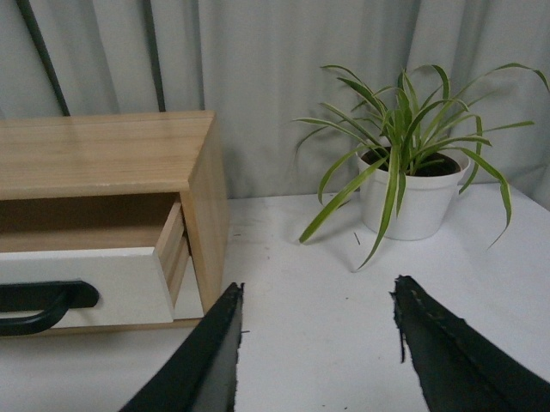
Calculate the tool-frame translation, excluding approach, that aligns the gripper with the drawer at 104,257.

14.2 cm to the left, 9.5 cm down

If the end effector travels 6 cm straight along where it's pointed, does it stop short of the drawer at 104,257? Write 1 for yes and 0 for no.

1

